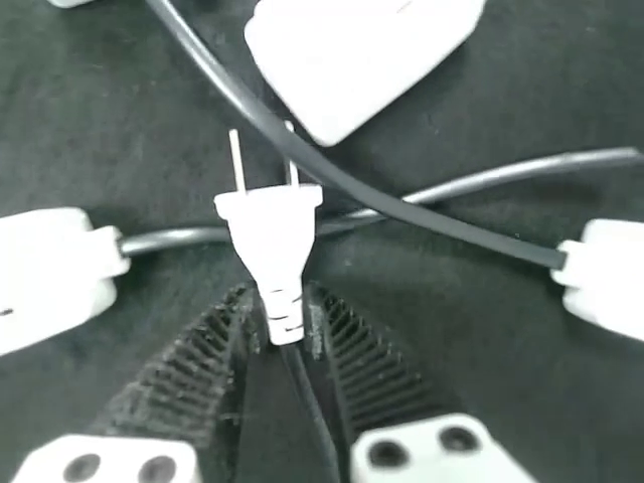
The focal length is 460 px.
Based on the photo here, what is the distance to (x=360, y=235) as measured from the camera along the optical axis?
130 millimetres

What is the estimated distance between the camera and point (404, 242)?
5.15 inches

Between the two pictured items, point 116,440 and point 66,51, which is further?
point 66,51

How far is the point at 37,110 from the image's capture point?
4.77 inches

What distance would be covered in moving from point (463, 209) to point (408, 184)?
1.8 cm

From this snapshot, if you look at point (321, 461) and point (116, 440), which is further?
point (321, 461)

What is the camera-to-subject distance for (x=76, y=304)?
0.12 m

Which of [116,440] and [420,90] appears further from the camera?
[420,90]

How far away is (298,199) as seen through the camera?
111 millimetres

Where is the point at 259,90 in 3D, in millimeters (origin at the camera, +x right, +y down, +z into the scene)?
(-16, -39, 124)

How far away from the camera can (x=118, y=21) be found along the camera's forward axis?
0.392 feet

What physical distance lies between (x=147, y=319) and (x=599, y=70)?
0.474ft

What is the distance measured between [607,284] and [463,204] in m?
0.04

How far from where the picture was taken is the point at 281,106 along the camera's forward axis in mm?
125

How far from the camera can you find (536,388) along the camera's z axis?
0.14 m

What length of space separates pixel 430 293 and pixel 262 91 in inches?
2.93

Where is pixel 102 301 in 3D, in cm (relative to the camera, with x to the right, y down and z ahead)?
(-5.6, 1.7, 12.0)
